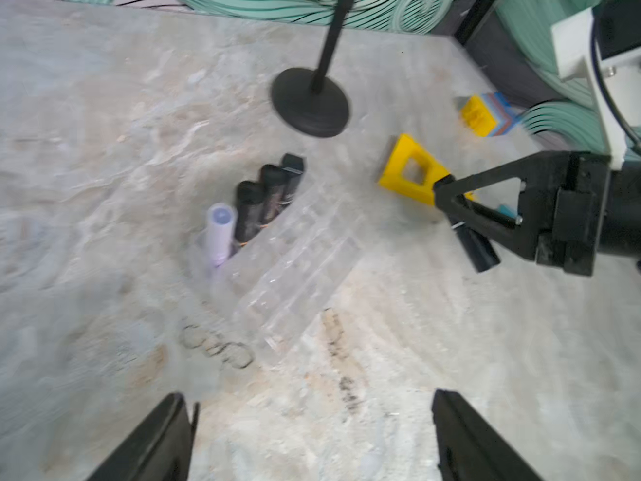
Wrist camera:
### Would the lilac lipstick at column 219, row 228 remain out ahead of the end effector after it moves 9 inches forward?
No

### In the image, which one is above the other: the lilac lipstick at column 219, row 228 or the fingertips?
The lilac lipstick at column 219, row 228

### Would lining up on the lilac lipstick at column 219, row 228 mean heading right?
No

